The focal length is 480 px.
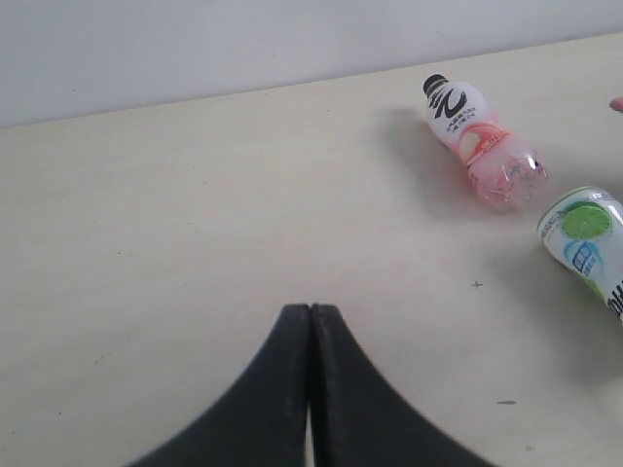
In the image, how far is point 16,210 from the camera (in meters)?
0.492

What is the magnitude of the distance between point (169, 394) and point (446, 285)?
0.246 meters

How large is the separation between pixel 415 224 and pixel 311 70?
12.01 inches

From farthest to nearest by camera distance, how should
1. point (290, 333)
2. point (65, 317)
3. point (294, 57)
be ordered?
point (294, 57), point (65, 317), point (290, 333)

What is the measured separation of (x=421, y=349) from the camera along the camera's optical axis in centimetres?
38.4

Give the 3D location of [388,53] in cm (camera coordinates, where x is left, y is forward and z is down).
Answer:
(-11.5, 69.7, -22.9)

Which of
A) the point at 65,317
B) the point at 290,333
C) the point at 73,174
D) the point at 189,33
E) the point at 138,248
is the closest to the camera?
the point at 290,333

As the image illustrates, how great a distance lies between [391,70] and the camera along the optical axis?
706 mm

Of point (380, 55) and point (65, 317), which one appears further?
point (380, 55)

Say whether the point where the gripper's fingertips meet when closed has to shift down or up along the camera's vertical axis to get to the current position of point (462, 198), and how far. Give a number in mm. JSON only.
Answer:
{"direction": "up", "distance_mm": 45}

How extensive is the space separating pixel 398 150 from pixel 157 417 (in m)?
0.380

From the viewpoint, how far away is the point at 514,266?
44.6cm

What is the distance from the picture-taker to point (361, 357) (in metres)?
0.091

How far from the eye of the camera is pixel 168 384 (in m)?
0.362

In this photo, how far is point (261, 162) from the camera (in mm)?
551

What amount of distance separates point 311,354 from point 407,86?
2.061ft

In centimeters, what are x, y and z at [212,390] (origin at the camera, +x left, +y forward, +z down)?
(7.2, 35.9, 13.3)

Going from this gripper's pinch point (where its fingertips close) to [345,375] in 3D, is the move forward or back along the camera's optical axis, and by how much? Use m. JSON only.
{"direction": "back", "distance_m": 0.036}

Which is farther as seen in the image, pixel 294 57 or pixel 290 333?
pixel 294 57

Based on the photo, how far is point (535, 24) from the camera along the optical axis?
74.5cm

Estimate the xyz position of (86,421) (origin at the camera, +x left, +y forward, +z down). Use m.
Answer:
(0.158, 0.342, 0.148)

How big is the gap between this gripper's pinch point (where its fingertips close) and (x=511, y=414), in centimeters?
29.3

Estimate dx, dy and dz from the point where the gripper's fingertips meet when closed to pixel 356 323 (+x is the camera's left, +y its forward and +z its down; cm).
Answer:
(-3.8, 28.0, 6.1)

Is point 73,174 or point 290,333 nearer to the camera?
point 290,333

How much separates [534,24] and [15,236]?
0.756 meters

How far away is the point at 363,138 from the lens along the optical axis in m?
0.586

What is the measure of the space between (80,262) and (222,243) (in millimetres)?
129
